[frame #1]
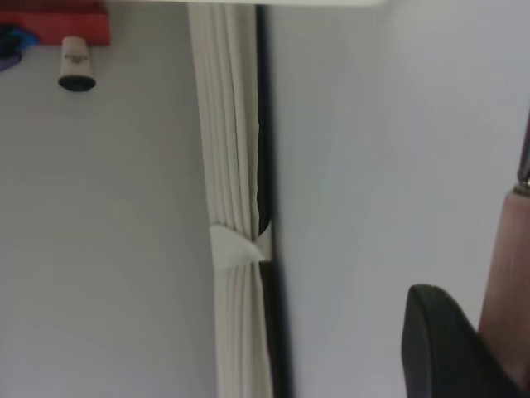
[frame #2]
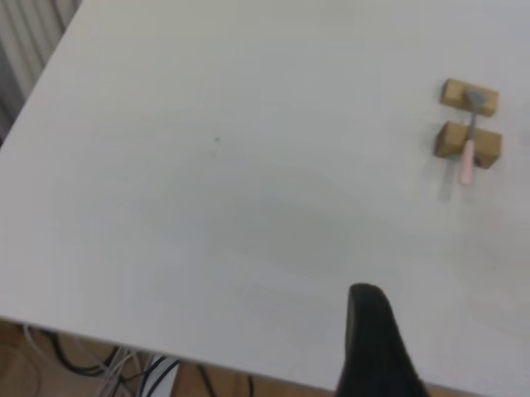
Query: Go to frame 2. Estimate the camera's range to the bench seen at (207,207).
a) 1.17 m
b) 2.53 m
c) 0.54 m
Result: c) 0.54 m
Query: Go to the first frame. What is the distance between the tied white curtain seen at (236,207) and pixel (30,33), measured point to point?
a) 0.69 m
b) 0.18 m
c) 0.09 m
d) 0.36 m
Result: a) 0.69 m
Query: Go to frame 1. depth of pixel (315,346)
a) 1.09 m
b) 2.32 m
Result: a) 1.09 m
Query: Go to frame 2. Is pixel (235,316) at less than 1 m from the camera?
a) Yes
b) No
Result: a) Yes
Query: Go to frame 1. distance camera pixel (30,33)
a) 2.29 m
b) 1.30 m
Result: b) 1.30 m
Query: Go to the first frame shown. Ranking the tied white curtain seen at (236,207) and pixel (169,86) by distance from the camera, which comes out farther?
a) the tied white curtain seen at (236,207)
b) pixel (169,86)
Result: b) pixel (169,86)
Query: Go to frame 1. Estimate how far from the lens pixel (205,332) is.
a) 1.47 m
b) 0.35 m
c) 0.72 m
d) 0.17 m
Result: a) 1.47 m
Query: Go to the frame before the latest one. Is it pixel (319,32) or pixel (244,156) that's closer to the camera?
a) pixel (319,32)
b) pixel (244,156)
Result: a) pixel (319,32)
